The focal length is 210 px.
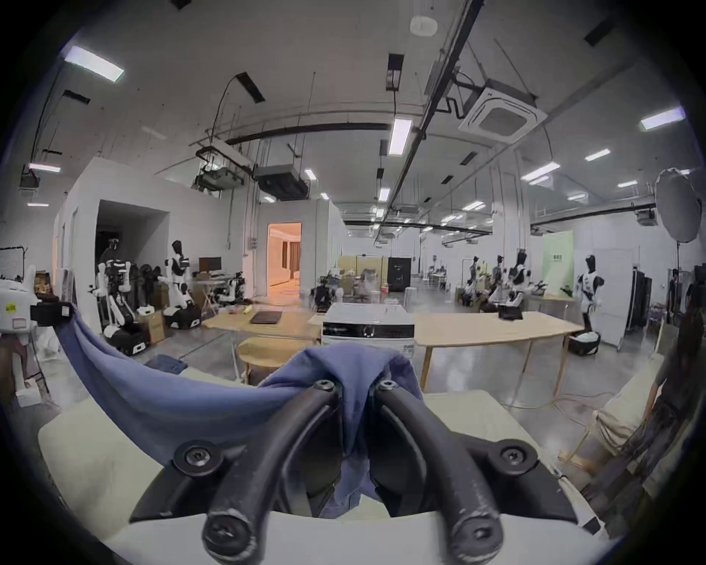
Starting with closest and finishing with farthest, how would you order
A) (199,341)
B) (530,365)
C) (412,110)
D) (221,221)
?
(530,365), (199,341), (412,110), (221,221)

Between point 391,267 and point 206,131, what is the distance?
23.633 feet

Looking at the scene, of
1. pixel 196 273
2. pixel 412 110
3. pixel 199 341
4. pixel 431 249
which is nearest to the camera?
pixel 199 341

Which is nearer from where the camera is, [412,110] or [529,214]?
[412,110]

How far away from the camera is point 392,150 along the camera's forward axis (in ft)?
11.679

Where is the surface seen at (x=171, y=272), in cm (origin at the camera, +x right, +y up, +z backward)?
(-315.8, 18.5, -274.5)

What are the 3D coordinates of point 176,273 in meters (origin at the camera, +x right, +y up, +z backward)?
(-3.119, 0.155, -2.837)

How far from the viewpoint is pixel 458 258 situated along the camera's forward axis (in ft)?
23.491

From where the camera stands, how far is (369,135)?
5.378 meters

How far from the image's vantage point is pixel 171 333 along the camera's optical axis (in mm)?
2566

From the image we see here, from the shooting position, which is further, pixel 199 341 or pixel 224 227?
pixel 224 227

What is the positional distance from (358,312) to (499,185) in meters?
6.455

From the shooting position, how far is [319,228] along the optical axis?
610.8cm

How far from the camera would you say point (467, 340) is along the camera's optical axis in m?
1.210

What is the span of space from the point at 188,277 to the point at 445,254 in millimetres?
8160

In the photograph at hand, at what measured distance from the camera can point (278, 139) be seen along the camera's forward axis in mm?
5400

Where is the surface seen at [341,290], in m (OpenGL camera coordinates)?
(-0.149, -0.107, -2.752)

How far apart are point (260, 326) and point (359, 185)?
8.096 meters

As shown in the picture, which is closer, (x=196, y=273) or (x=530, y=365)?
(x=530, y=365)

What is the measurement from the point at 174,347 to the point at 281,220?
4.851m

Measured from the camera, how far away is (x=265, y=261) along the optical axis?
616.9 centimetres

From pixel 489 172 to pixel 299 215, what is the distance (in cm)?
637.8

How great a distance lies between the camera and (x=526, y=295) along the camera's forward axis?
3.176 meters
